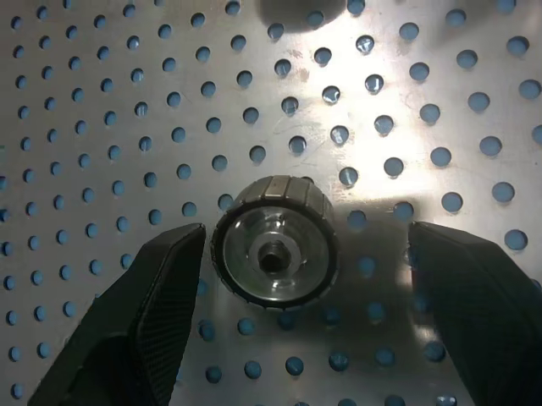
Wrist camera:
Find how much deeper the spot at (42, 55) is than the spot at (317, 96) in this image.
31mm, approximately.
What is the Euclidean distance between the spot at (276, 149) and the spot at (464, 139)?
It's about 61mm.
Which of these is closer to the viewer: the spot at (19, 68) or the spot at (276, 149)?
Looks like the spot at (276, 149).
Find the depth of the spot at (374, 282).
Depth: 105mm.
